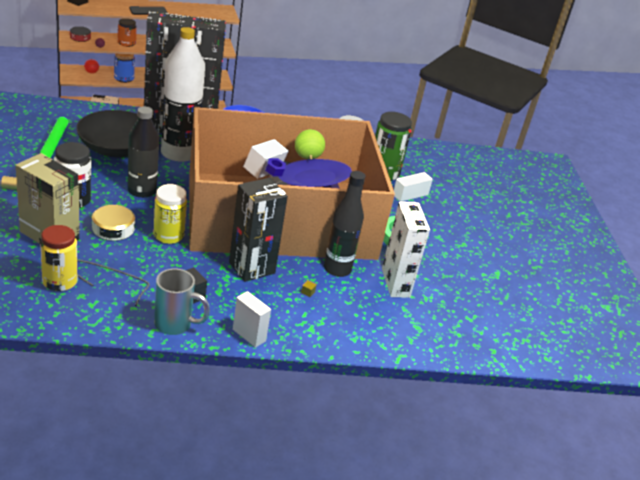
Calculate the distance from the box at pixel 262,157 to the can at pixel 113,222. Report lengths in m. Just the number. 0.34
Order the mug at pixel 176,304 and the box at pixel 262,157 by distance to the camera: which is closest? mug
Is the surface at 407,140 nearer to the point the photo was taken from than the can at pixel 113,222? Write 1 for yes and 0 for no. 0
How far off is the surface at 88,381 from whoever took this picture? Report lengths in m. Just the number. 2.42
